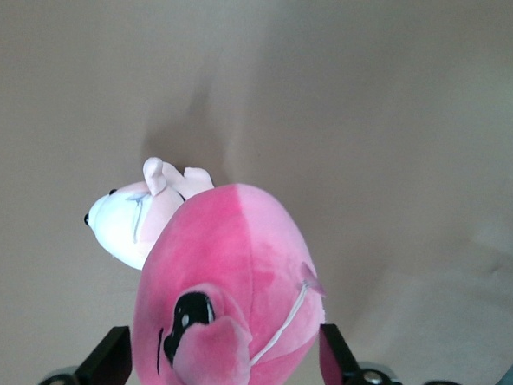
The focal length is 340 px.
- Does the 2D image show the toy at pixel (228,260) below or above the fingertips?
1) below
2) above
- 2) above
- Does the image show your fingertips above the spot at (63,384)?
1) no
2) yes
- 2) yes
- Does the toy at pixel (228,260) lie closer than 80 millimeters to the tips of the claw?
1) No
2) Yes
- 2) Yes
